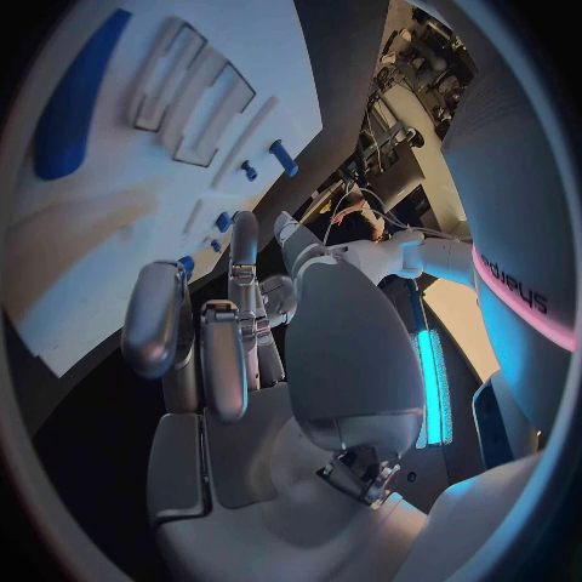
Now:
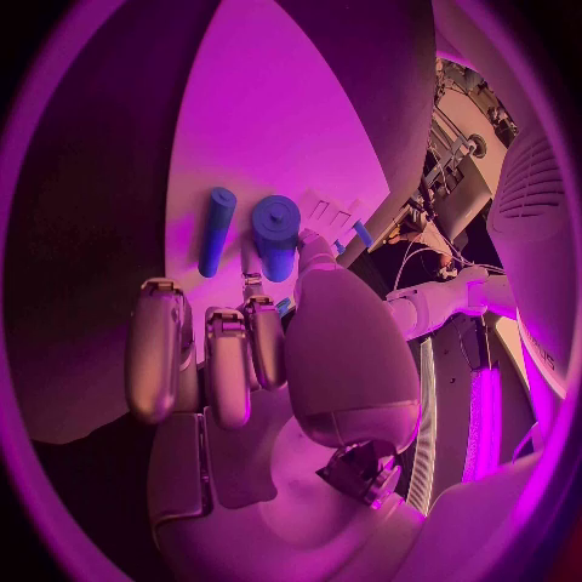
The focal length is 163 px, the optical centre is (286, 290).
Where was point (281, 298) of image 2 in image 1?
[178, 253]
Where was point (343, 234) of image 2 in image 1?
[257, 158]
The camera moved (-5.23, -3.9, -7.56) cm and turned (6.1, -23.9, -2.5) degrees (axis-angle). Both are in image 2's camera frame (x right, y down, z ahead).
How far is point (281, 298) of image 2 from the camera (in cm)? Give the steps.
Match in image 1: (178, 253)
Lens distortion: too large to triangulate
Estimated depth ~ 34.7 cm
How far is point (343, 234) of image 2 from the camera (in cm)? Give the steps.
Match in image 1: (257, 158)
Lens distortion: too large to triangulate
Estimated depth ~ 27.4 cm
